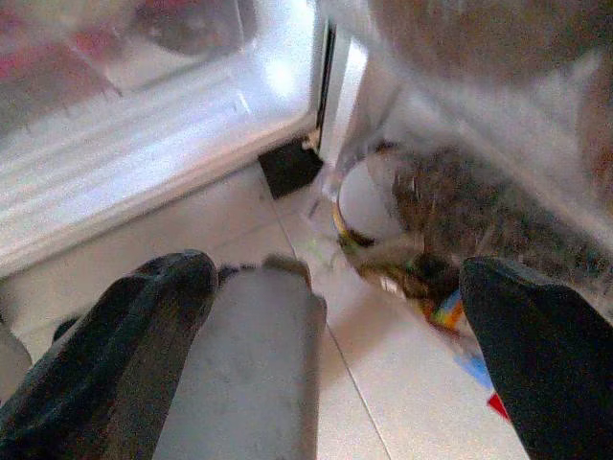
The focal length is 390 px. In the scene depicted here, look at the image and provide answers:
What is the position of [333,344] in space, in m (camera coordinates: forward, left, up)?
(0.520, -0.036, -0.161)

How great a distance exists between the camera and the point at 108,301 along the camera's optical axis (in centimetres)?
7.0

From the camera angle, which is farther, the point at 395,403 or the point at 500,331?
the point at 395,403

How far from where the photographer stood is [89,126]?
43.1 centimetres

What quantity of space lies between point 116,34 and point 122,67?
0.151 feet

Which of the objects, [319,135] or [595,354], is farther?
[319,135]

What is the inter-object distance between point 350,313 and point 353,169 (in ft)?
0.793

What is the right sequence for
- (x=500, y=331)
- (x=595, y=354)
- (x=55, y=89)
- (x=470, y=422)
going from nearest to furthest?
(x=595, y=354), (x=500, y=331), (x=55, y=89), (x=470, y=422)

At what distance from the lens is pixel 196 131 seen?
453mm

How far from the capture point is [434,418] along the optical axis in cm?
50.6

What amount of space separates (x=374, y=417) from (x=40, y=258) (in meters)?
0.467

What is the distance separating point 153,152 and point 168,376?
0.410 meters

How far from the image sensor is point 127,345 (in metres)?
0.062

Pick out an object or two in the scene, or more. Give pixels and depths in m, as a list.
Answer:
- floor tiles (403, 383): 0.513 m

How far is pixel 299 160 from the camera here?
1.707ft

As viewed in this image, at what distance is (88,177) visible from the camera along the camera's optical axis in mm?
432

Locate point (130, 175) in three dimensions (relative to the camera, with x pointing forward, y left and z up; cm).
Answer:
(44.0, 20.0, 5.6)

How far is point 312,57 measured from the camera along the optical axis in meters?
0.347
